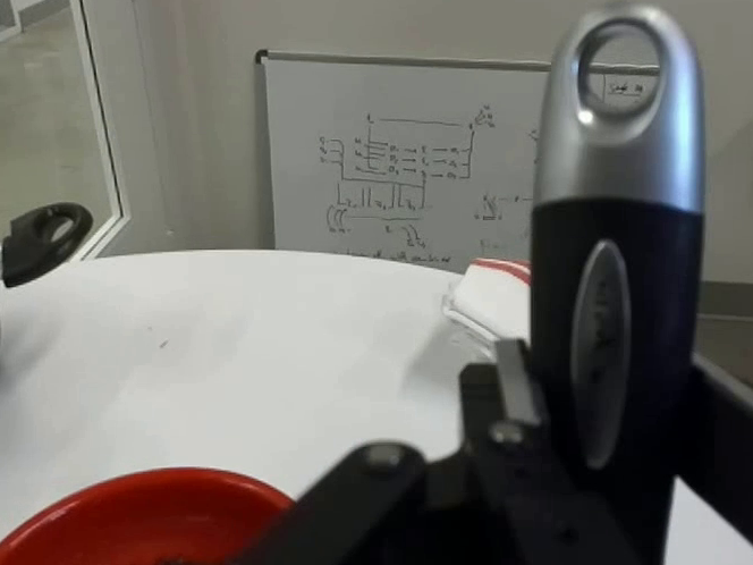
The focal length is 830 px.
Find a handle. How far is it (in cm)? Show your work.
Pixel: (620, 155)
Edges: (532, 279), (698, 292)
Size in pixels = √((698 - 532)² + (292 - 279)²) = 167 px
Real size ≈ 2.9 cm
Depth = focal length · real size / size in pixels = 830 · 2.9 / 167 = 14.4 cm
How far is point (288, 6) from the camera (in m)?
1.808
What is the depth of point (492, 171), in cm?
190.3
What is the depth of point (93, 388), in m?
0.578
